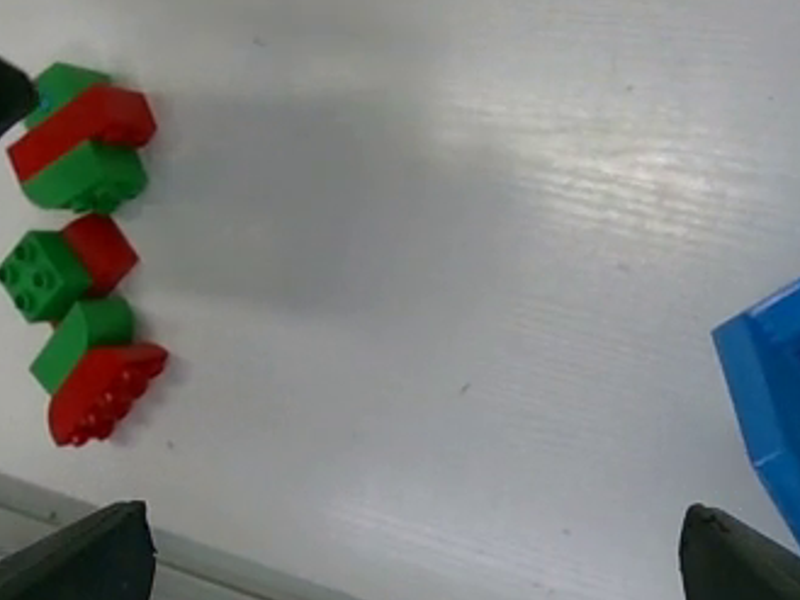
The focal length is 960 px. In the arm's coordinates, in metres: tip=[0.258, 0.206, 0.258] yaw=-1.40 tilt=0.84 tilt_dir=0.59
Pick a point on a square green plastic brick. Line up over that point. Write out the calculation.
Square green plastic brick: at (42, 273)
Where the gripper would land: (702, 386)
Offset right in the image ≈ -0.288 m
Offset up in the image ≈ 0.045 m
Image right, in the arm's axes = (cos(yaw), sin(yaw)) = (cos(-1.40), sin(-1.40)) = (0.170, -0.985)
Image up, in the arm's axes = (-sin(yaw), cos(yaw)) = (0.985, 0.170)
Move = offset right × image right + offset up × image up = -0.288 × (0.170, -0.985) + 0.045 × (0.985, 0.170) = (-0.005, 0.291) m
New position = tip + move = (0.258, 0.206) + (-0.005, 0.291) = (0.253, 0.497) m
Length of the move = √((-0.005)² + 0.291²) = 0.291 m
Lined up to begin with (within 0.02 m)? 0.291 ≥ 0.02, so no
